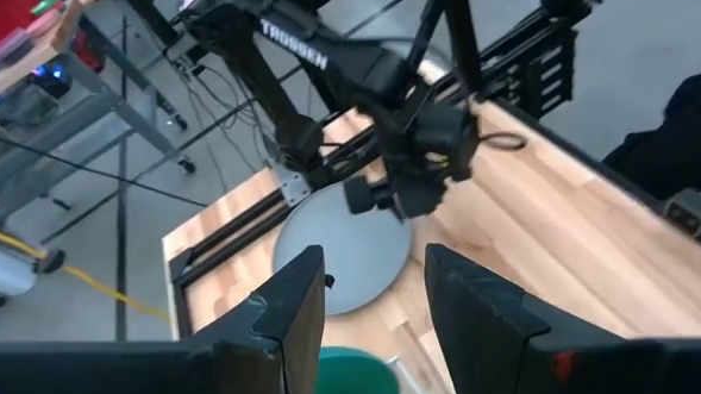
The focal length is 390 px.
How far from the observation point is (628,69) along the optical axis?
158.9 centimetres

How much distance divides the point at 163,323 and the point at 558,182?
1.88 metres

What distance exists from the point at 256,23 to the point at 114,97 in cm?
189.0

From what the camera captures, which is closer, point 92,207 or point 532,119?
point 532,119

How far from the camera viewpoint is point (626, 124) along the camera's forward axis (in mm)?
1452

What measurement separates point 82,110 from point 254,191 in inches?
62.67

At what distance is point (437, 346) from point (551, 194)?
29.1cm

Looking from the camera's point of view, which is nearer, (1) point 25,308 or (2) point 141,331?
(2) point 141,331

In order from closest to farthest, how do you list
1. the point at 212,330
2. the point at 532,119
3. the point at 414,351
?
the point at 212,330 < the point at 414,351 < the point at 532,119

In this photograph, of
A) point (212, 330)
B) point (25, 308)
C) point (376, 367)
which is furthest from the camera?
point (25, 308)

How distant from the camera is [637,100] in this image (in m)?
1.49

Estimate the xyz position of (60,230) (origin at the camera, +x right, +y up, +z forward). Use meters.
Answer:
(-2.112, -0.242, 2.731)

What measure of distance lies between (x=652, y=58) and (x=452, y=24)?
1317 millimetres

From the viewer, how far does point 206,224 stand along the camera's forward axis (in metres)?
0.88

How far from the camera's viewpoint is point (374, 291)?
24.12 inches

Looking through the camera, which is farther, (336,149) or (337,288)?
(336,149)

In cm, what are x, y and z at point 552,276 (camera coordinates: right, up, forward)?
(27.6, -10.9, 52.9)

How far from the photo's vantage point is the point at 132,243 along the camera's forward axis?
2.30 m

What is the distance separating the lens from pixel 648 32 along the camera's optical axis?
1.66m

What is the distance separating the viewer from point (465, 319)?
0.264 feet

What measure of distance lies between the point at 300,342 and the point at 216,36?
518mm

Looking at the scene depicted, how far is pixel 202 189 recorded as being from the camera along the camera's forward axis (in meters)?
2.34

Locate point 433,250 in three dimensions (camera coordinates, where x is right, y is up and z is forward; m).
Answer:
(0.022, -0.014, 0.103)
